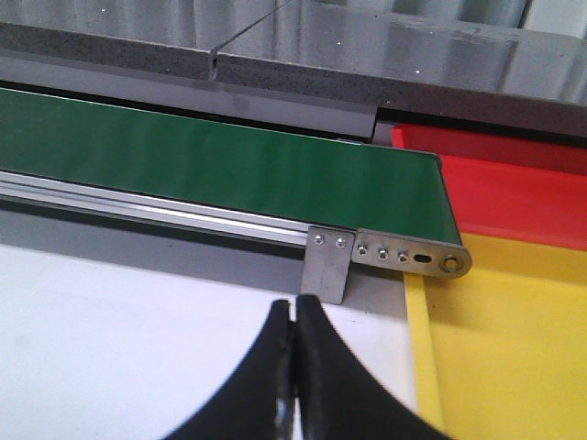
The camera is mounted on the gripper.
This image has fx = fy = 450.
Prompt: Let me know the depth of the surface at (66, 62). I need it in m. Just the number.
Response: 0.633

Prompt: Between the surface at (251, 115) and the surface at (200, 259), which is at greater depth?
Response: surface at (251, 115)

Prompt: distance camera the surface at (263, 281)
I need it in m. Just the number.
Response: 0.367

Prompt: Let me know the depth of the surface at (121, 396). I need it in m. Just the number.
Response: 0.271

